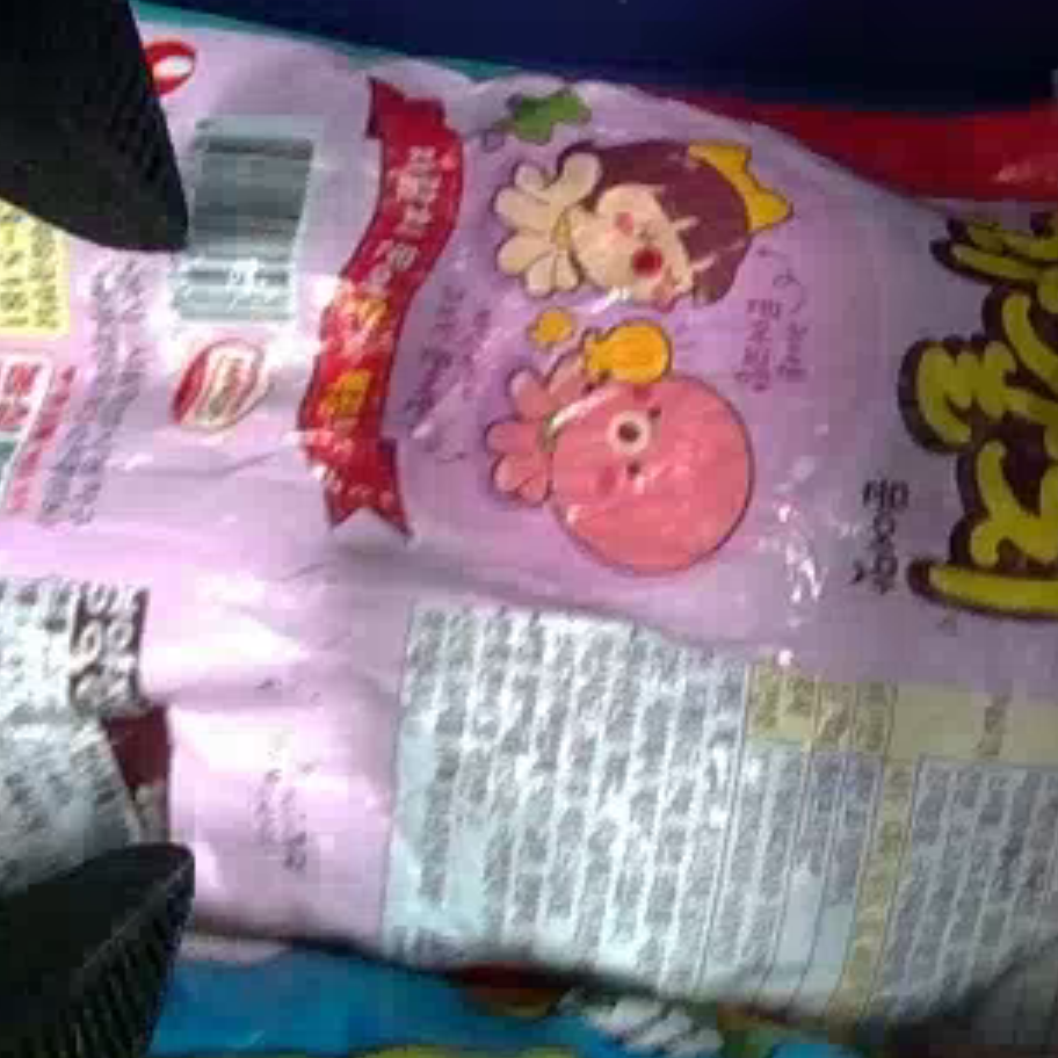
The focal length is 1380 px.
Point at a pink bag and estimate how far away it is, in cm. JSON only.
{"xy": [770, 589], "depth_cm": 18.0}
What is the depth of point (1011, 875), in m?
0.188
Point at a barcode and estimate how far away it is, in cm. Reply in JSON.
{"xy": [255, 224], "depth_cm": 18.7}
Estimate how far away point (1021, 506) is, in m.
0.186
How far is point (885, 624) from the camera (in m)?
0.182
